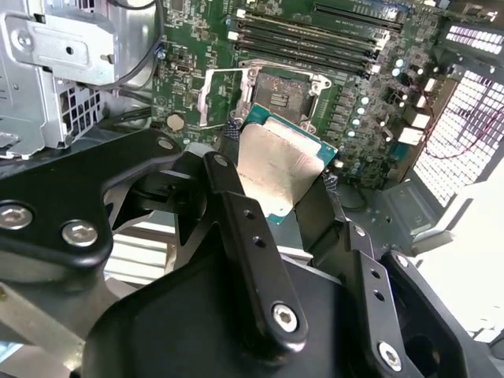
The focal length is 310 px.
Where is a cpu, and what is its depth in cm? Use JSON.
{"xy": [277, 165], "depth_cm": 14.5}
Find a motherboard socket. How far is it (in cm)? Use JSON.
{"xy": [279, 98], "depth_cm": 35.1}
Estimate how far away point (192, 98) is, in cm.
35.7
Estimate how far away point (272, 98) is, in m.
0.35
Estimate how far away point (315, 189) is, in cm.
14.7
